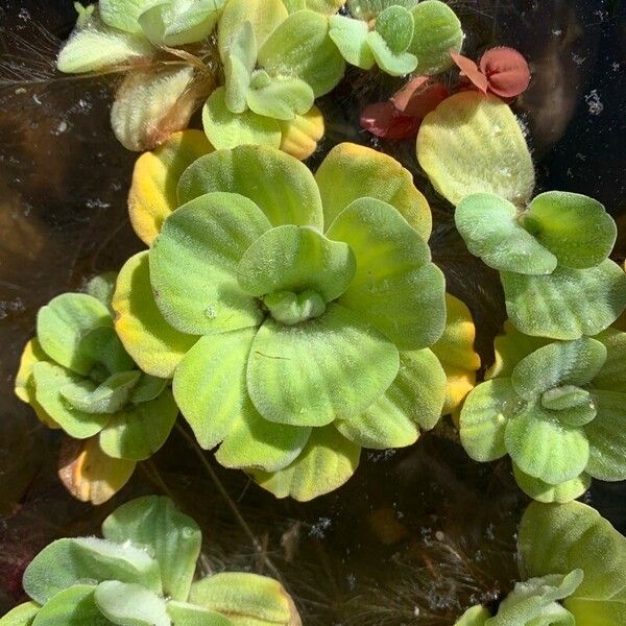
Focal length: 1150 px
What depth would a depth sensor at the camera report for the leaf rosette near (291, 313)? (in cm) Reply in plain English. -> I'd say 27.7 cm.
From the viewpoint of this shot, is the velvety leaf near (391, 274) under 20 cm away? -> No
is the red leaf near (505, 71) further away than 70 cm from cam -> No
